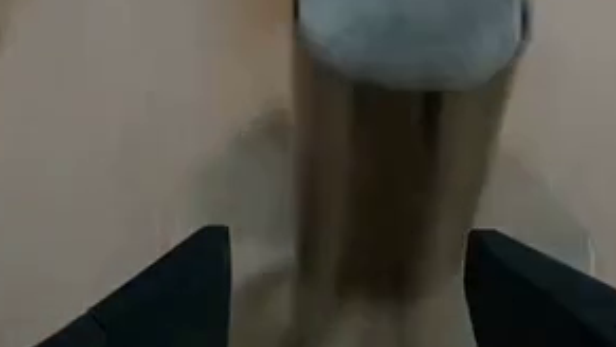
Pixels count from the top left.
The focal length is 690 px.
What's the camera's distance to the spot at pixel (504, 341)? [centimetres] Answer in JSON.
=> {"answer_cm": 9.3}
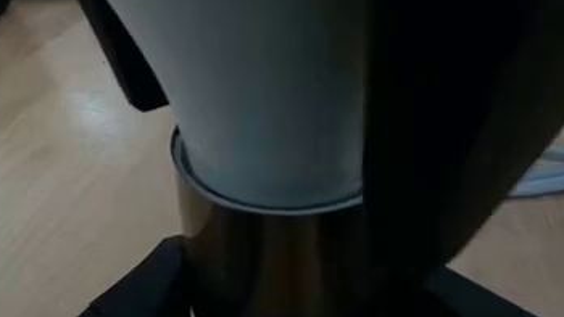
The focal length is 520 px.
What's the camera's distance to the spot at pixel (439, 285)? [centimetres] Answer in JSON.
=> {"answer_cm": 8.5}
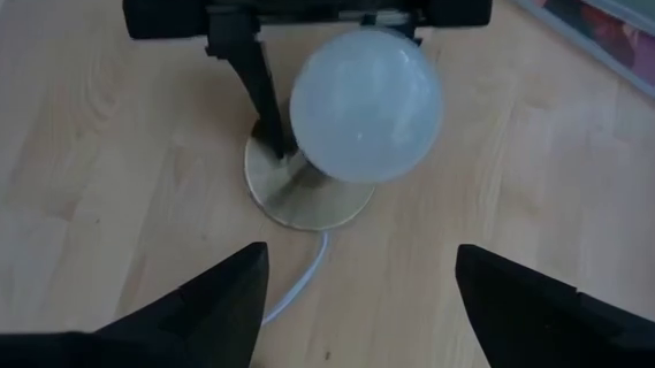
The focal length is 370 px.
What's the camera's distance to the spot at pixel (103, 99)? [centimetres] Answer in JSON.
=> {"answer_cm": 25.7}
